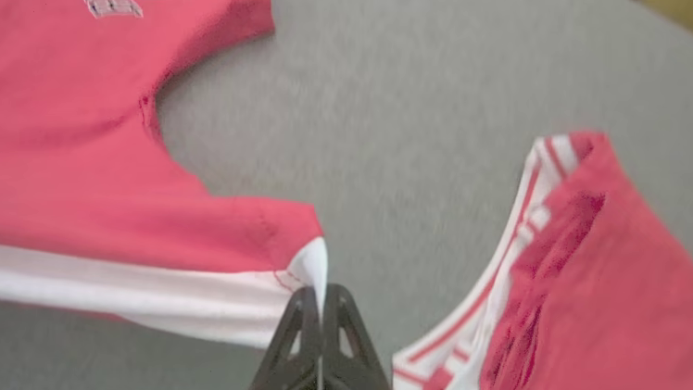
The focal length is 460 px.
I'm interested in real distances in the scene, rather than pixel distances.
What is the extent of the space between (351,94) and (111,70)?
13.1 cm

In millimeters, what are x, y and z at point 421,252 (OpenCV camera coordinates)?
(38, 30, 236)

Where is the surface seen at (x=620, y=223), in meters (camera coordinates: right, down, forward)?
(0.118, 0.013, 0.204)

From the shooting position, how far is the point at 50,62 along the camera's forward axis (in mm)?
246

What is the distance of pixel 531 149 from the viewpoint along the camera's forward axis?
0.271 meters

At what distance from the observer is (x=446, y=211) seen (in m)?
0.247

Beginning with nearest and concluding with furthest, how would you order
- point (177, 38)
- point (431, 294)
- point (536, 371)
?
point (536, 371) < point (431, 294) < point (177, 38)

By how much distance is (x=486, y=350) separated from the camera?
0.671ft

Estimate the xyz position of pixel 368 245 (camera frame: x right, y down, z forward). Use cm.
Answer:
(1.1, 2.6, 23.3)

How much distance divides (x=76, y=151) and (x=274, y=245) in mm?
120

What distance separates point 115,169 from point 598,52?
0.305m

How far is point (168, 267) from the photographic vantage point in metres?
0.173

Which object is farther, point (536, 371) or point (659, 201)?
point (659, 201)

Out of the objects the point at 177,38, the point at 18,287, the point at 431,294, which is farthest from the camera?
the point at 177,38

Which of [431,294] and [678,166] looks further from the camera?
[678,166]

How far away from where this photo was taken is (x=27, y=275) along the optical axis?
0.556 ft

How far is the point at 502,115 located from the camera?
280 millimetres

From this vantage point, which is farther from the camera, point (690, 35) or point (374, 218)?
point (690, 35)

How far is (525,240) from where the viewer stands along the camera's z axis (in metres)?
0.234

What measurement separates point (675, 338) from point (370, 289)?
0.441ft

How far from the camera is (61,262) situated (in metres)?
0.173

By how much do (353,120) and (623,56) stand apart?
0.640ft
